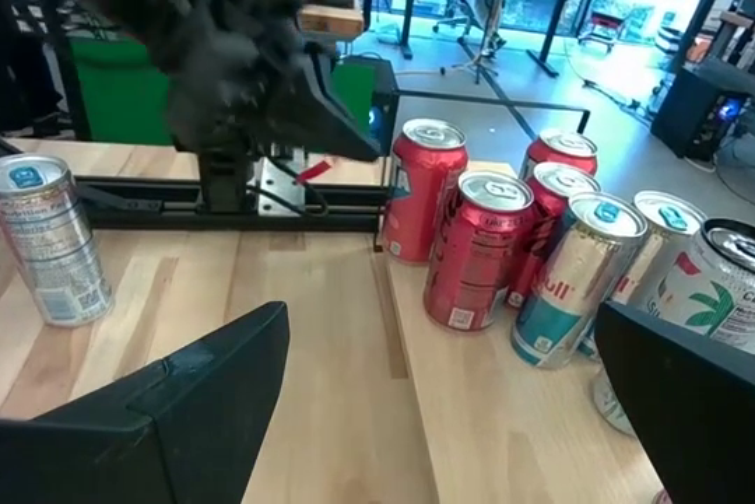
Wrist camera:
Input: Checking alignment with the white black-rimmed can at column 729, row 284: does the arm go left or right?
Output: Horizontally, the white black-rimmed can at column 729, row 284 is offset from the gripper to the right.
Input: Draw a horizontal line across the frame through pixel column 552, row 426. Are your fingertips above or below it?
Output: The fingertips appear above pixel column 552, row 426 in the frame.
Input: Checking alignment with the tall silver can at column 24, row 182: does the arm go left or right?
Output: Horizontally, the tall silver can at column 24, row 182 is offset from the gripper to the left.
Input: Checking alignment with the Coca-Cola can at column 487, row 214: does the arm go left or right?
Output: Horizontally, the Coca-Cola can at column 487, row 214 is offset from the gripper to the right.
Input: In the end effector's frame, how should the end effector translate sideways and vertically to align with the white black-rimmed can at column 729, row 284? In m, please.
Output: The in-plane displacement from the gripper axis to the white black-rimmed can at column 729, row 284 amounts to 0.156 meters to the right and 0.045 meters down.
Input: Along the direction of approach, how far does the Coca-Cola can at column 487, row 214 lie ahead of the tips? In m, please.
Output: The gripper's remaining advance to be level with the Coca-Cola can at column 487, row 214 is 0.197 meters.
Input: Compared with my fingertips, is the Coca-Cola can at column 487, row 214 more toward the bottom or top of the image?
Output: The Coca-Cola can at column 487, row 214 is nearer the top of the image than the fingertips.
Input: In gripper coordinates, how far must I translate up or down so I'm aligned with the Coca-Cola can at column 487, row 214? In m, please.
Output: The gripper's vertical error to the Coca-Cola can at column 487, row 214, expressed in its own frame, is 0.031 meters down.
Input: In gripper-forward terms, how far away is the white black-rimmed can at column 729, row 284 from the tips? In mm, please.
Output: Along the tool axis, the white black-rimmed can at column 729, row 284 sits beyond the tool tip by 118 millimeters.
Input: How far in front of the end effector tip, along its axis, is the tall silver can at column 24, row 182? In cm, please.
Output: To be level with the tall silver can at column 24, row 182, the gripper must still advance 20.5 centimeters.
